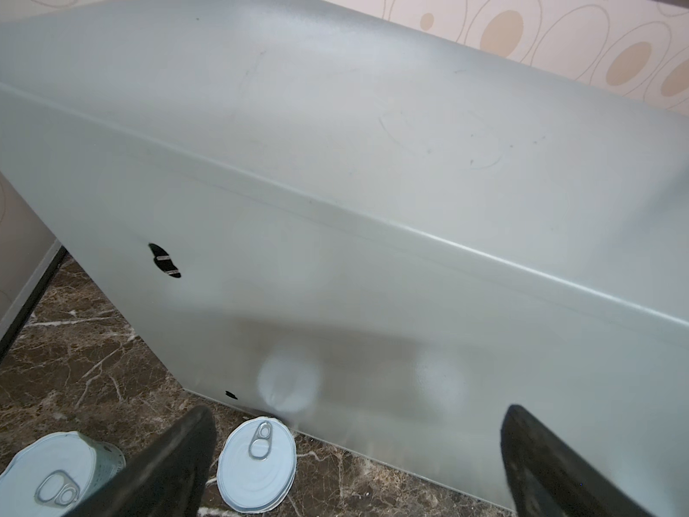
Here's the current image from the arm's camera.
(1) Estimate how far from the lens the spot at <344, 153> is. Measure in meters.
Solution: It's roughly 0.108 meters from the lens.
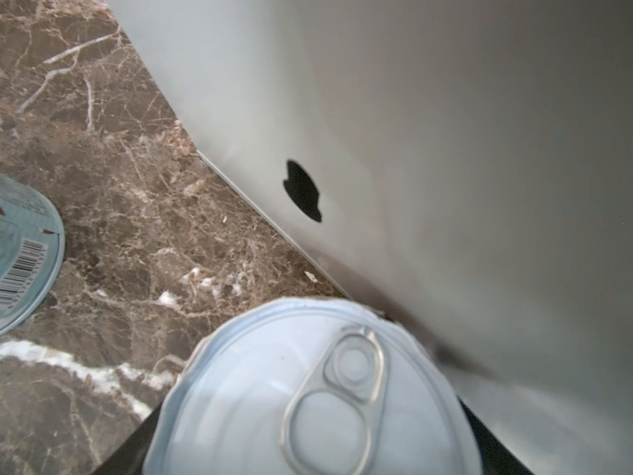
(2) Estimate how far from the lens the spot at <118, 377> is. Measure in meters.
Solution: It's roughly 0.116 meters from the lens.
